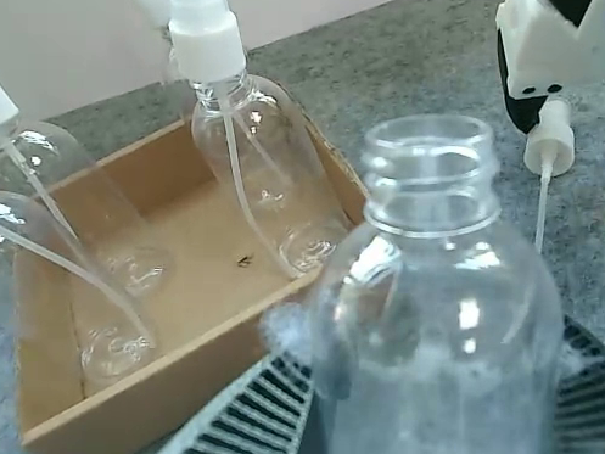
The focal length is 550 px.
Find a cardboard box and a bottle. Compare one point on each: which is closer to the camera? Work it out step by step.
Cardboard box: at (209, 304), depth ≈ 26.3 cm
Bottle: at (250, 134), depth ≈ 20.2 cm
Compare the depths: 20.2 < 26.3
Closer: bottle
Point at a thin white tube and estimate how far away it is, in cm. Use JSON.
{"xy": [17, 239], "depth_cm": 19.8}
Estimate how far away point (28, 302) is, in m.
0.248
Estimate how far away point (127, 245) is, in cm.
29.5
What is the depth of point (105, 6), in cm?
38.3
